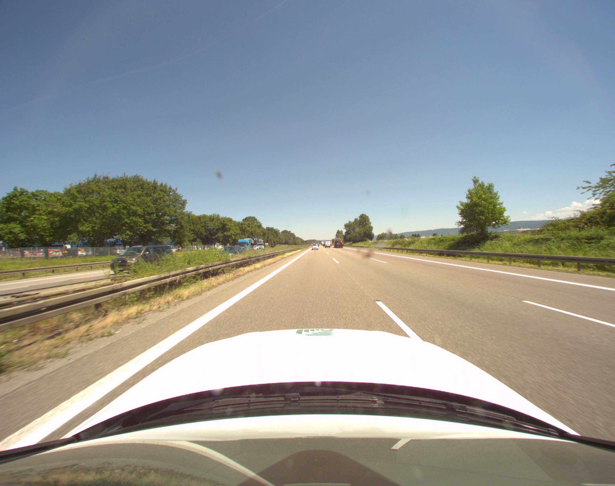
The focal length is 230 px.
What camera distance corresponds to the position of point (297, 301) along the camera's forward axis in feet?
20.0

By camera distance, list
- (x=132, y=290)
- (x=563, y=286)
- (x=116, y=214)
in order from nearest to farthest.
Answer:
(x=132, y=290)
(x=563, y=286)
(x=116, y=214)

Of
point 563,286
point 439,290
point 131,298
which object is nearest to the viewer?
point 131,298

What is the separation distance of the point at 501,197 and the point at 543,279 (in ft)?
62.4

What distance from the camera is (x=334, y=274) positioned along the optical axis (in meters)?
11.4

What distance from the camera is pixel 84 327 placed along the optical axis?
4192 millimetres

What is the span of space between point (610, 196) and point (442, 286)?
2238 cm

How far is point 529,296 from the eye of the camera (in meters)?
6.34

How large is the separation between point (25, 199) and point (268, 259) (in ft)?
192

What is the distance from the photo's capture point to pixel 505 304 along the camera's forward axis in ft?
18.3

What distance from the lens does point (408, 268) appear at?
1348 cm

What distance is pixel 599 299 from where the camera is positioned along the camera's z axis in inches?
234

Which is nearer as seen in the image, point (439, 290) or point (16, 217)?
point (439, 290)

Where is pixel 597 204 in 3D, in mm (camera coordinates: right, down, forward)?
(24555, -3188, 19794)

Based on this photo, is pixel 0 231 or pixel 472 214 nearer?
pixel 472 214

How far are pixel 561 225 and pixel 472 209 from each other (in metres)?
6.89

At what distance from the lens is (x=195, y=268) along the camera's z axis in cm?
871

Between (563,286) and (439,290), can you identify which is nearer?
(439,290)

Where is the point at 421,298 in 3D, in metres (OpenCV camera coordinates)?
(2.92, 1.51, 6.16)

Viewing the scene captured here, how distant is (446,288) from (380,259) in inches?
572

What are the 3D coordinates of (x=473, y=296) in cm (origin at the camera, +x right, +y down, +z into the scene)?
(455, 151, 646)

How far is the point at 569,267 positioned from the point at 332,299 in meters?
15.6

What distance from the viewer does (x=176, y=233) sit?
5761cm
